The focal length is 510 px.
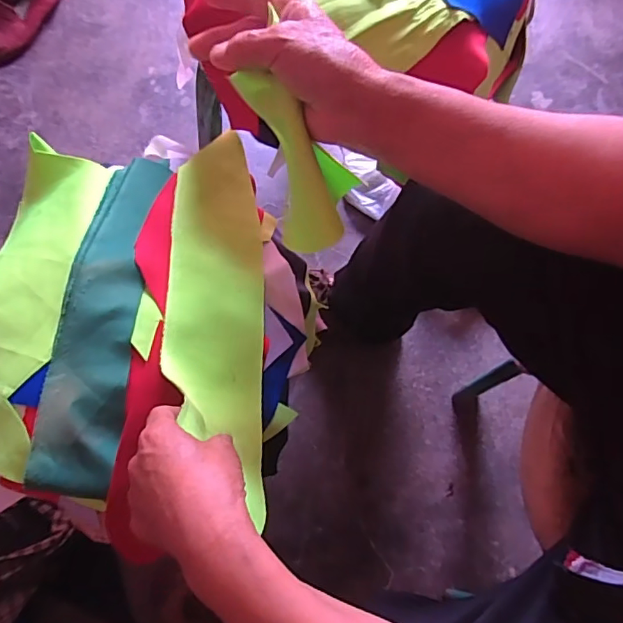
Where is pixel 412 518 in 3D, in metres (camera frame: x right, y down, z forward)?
(0.140, 0.293, 0.720)

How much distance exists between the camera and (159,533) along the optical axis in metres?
0.280

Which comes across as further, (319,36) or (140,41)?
(140,41)

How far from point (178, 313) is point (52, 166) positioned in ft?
0.730

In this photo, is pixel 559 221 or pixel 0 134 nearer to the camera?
pixel 559 221

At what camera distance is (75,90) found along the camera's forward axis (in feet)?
3.029

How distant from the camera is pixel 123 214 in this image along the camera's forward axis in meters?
0.478

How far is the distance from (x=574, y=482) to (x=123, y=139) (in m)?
0.850

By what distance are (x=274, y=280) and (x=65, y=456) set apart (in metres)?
0.237

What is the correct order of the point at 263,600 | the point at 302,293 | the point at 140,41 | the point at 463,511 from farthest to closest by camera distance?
the point at 140,41
the point at 463,511
the point at 302,293
the point at 263,600

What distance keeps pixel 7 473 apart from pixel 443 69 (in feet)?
1.635

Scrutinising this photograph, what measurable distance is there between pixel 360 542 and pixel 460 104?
0.596m

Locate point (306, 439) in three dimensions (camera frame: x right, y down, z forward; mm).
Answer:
(-9, 186, 731)

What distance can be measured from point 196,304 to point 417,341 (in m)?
0.466

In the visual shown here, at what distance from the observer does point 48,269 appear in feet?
1.459

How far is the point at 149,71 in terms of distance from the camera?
3.116 ft

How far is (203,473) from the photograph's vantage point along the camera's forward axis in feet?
0.925

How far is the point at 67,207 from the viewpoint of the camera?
48.5cm

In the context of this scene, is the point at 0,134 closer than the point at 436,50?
No

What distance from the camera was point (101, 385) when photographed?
416 mm

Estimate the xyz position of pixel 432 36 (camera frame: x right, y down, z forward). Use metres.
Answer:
(0.096, -0.220, 0.426)

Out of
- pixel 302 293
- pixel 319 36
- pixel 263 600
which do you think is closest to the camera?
pixel 263 600

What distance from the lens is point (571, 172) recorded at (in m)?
0.335
